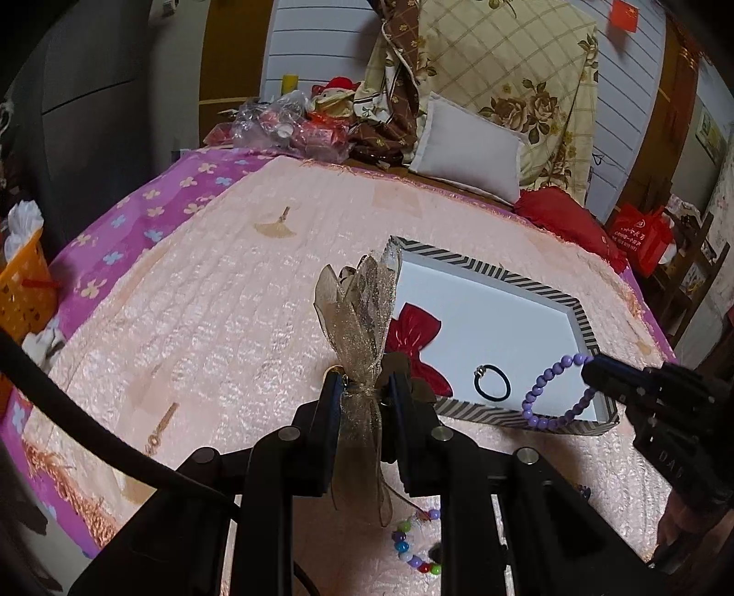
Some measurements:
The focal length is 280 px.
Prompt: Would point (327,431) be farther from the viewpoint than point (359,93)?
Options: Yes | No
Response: No

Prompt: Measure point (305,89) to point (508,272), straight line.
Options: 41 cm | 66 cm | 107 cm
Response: 107 cm

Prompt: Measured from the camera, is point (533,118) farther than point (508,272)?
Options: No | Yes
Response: Yes

